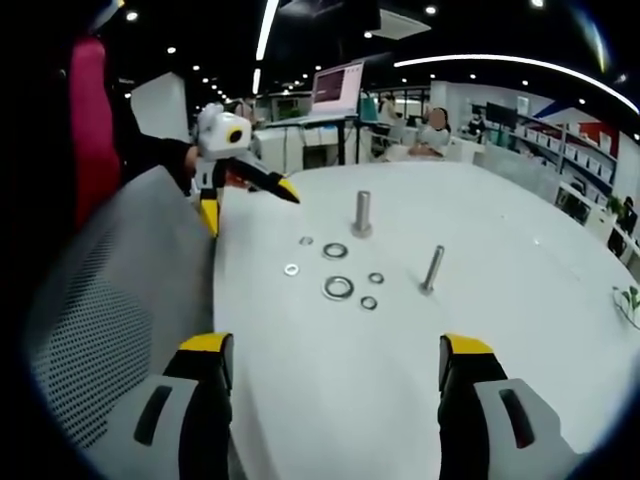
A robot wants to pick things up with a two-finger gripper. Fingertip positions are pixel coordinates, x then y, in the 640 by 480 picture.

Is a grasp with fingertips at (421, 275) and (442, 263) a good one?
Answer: Yes

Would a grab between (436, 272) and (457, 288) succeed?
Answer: No

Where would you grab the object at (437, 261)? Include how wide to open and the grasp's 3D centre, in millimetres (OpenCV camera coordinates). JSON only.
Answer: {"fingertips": [[426, 261], [445, 276]], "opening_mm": 30, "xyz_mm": [120, 26, 212]}

